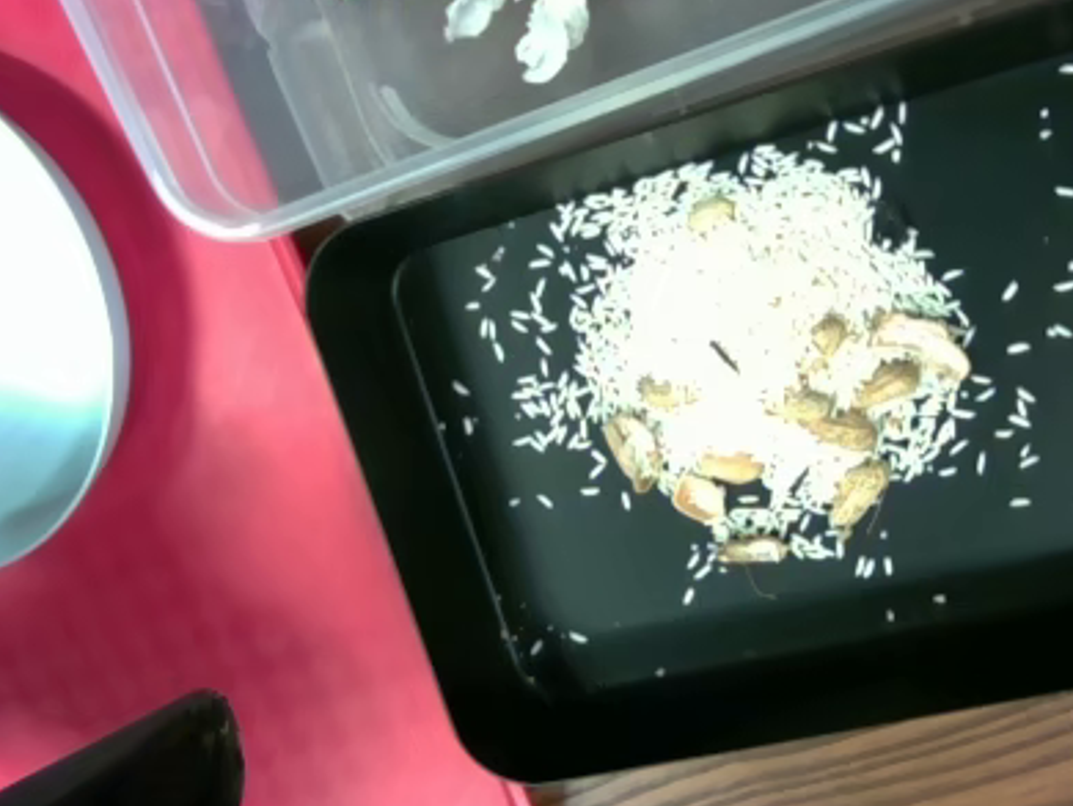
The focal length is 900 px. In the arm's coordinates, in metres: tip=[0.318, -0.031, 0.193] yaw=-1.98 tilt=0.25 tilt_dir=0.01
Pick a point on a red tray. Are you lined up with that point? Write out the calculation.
Red tray: pixel (213, 581)
Where the gripper would land: (733, 401)
Offset right in the picture ~ -0.191 m
Offset up in the picture ~ -0.076 m
Picture right, in the arm's axes = (cos(yaw), sin(yaw)) = (cos(-1.98), sin(-1.98)) = (-0.398, -0.917)
Picture up, in the arm's axes = (-sin(yaw), cos(yaw)) = (0.917, -0.398)
Move = offset right * picture right + offset up * picture up = -0.191 * (-0.398, -0.917) + (-0.076) * (0.917, -0.398) = (0.006, 0.205) m
Goal = tip + move = (0.318, -0.031) + (0.006, 0.205) = (0.324, 0.174) m
Length of the move = sqrt(0.006**2 + 0.205**2) = 0.205 m
Lined up (within 0.02 m)? 0.205 >= 0.02, so no
